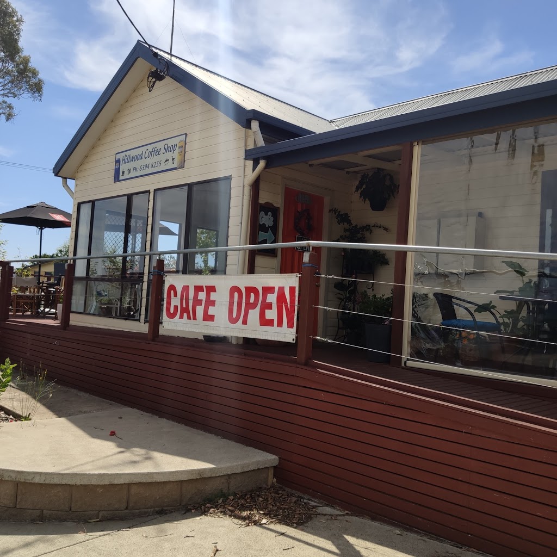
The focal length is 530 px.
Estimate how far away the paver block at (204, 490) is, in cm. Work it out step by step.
Edges: (180, 493), (228, 487)
Real size ≈ 33.0 cm
Size in pixels = sqrt((228 - 180)^2 + (493 - 487)^2) = 48 px
Depth = focal length * real size / size in pixels = 530 * 33.0 / 48 = 364.4 cm
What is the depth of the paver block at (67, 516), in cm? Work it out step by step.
Edges: (41, 515), (100, 516)
Real size ≈ 37.0 cm
Size in pixels = sqrt((100 - 41)^2 + (516 - 515)^2) = 59 px
Depth = focal length * real size / size in pixels = 530 * 37.0 / 59 = 332.4 cm
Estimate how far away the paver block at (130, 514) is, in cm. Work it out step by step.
Edges: (97, 516), (157, 512)
Real size ≈ 38.5 cm
Size in pixels = sqrt((157 - 97)^2 + (516 - 512)^2) = 60 px
Depth = focal length * real size / size in pixels = 530 * 38.5 / 60 = 340.1 cm
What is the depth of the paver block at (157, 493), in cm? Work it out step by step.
Edges: (127, 495), (180, 493)
Real size ≈ 34.9 cm
Size in pixels = sqrt((180 - 127)^2 + (495 - 493)^2) = 53 px
Depth = focal length * real size / size in pixels = 530 * 34.9 / 53 = 349.0 cm
